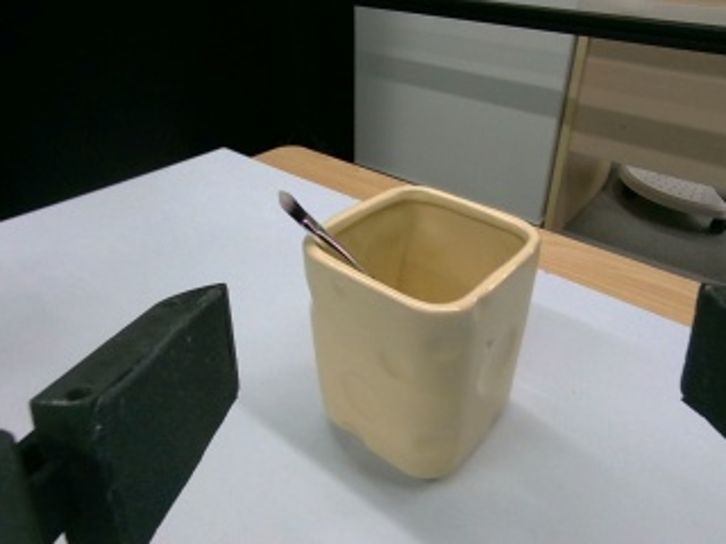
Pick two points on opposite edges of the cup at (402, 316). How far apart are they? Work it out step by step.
Real span ≈ 13.1 cm
Opposite edges: (373, 452), (431, 189)
Apparent span = √((431 − 373)² + (452 − 189)²) = 269 px
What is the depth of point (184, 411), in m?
0.074
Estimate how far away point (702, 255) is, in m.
1.576
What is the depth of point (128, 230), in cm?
41.7
